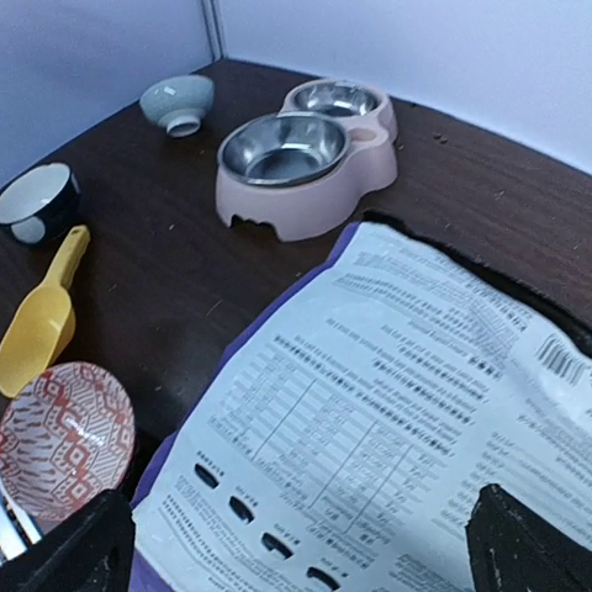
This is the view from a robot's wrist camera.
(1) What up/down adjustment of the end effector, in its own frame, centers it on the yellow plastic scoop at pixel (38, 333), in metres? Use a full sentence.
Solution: The up/down move of the end effector in its own frame that lines it up with the yellow plastic scoop at pixel (38, 333) is 0.082 m down.
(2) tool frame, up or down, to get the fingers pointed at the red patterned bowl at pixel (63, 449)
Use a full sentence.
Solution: To aim directly at the red patterned bowl at pixel (63, 449), the end effector must shift, in its own frame, down.
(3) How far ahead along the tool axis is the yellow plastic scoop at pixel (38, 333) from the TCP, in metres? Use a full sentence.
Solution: To be level with the yellow plastic scoop at pixel (38, 333), the gripper must still advance 0.230 m.
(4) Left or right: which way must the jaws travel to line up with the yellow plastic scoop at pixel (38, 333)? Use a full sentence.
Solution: The yellow plastic scoop at pixel (38, 333) lies to the gripper's left.
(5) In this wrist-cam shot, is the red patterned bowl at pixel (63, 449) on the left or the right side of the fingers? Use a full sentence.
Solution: In the photo, the red patterned bowl at pixel (63, 449) is found to the left of the gripper.
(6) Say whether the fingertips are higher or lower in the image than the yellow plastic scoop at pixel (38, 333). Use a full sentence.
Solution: In the image, the fingertips appear lower than the yellow plastic scoop at pixel (38, 333).
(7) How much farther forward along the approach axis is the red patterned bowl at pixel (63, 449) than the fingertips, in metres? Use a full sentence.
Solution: The approach-axis offset between the TCP and the red patterned bowl at pixel (63, 449) is 0.138 m.
